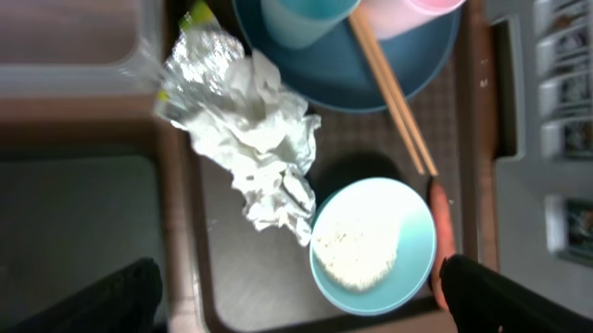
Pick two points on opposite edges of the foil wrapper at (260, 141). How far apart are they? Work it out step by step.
Actual size: about 16.9 cm
Edges: (177, 43), (314, 205)
Apparent size = sqrt((314 - 177)^2 + (205 - 43)^2) = 212 px
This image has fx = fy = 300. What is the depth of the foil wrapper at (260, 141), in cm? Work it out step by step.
Distance from the camera = focal length * actual size / apparent size = 300 * 16.9 / 212 = 23.9 cm
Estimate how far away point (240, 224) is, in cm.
28.1
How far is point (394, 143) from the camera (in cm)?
31.3
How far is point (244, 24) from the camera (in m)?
0.234
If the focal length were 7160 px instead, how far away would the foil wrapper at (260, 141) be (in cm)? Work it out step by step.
Distance from the camera = focal length * actual size / apparent size = 7160 * 16.9 / 212 = 570.8 cm
